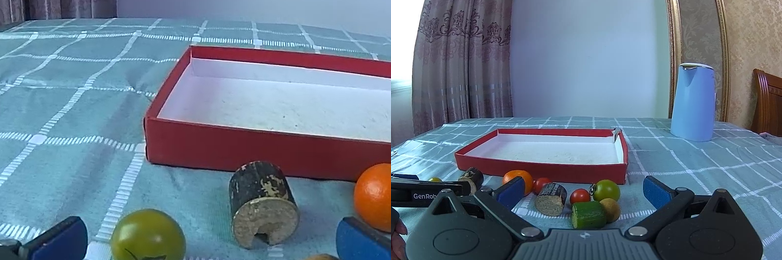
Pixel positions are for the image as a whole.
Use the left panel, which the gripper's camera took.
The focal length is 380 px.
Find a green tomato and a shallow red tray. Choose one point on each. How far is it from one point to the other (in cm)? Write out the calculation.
Green tomato: at (148, 243), depth ≈ 15.4 cm
Shallow red tray: at (336, 157), depth ≈ 22.8 cm
Gap across the image ≈ 10.8 cm
Depth gap = 22.8 − 15.4 = 7.4 cm
Total distance = √(gap across the image² + depth gap²) = √(10.8² + 7.4²) = 13.1 cm
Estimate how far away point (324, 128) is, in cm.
30.4
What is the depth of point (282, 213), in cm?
17.9
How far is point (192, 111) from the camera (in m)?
0.32
